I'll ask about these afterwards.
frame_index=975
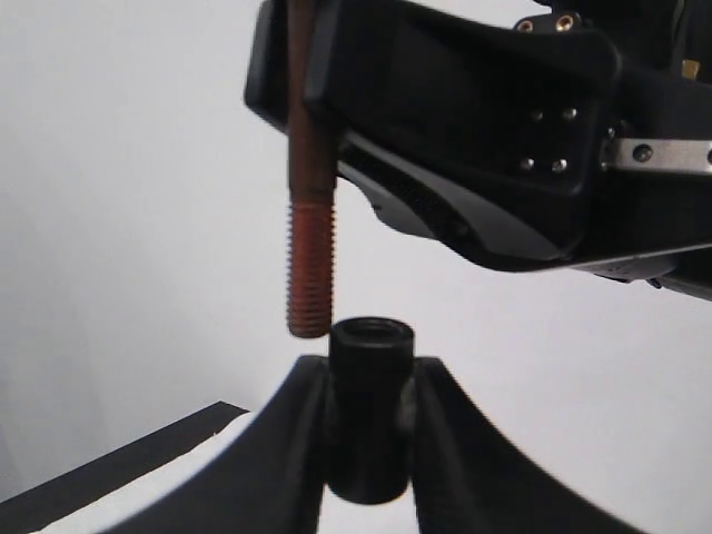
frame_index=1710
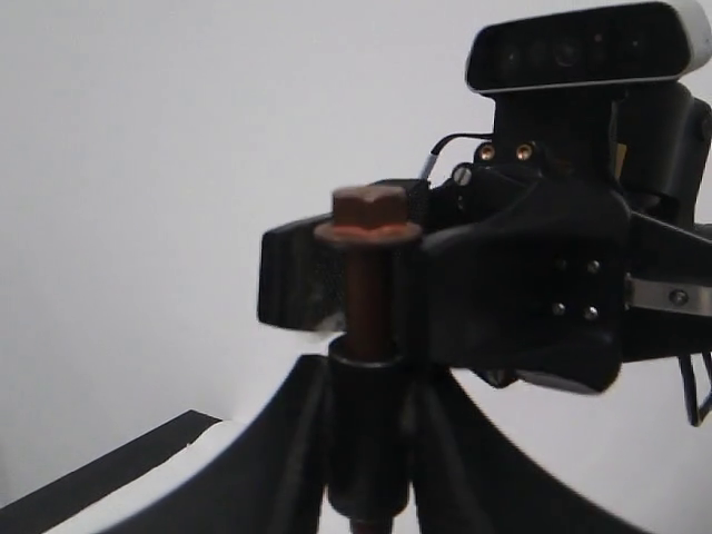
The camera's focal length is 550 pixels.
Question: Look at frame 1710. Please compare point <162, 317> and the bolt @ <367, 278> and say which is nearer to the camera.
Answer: the bolt @ <367, 278>

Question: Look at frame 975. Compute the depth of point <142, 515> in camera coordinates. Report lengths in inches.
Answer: 2.5 inches

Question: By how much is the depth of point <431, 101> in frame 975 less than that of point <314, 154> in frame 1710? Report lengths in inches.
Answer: 25.2 inches

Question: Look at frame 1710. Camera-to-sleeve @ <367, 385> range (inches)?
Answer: 4.0 inches

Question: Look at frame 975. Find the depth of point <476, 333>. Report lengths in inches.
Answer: 27.6 inches

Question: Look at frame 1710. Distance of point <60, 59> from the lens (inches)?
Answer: 34.4 inches

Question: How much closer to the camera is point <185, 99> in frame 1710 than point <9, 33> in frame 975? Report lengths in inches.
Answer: 6.8 inches

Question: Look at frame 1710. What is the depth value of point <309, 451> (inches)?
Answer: 3.5 inches

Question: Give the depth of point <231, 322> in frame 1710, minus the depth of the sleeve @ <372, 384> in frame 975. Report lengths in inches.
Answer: 29.3 inches

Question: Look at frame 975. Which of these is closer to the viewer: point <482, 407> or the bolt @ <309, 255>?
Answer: the bolt @ <309, 255>

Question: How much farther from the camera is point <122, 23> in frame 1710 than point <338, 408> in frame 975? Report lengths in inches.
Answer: 28.1 inches

